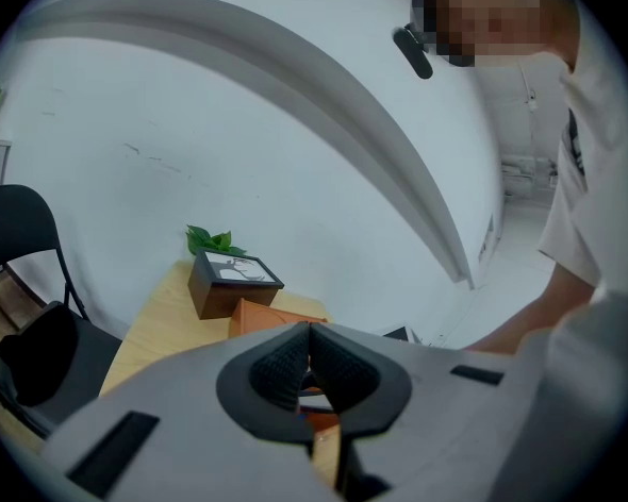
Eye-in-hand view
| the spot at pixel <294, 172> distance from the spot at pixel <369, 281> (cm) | 68.5 |
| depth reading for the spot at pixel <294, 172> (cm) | 52.5 |
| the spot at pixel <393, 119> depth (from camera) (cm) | 42.7 |
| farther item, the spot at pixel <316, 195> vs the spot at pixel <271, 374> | spot at pixel <316, 195> |
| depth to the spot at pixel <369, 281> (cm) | 87.5 |
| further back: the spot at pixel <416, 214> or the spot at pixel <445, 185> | spot at pixel <416, 214> |
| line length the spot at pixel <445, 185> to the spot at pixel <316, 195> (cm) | 67.2 |
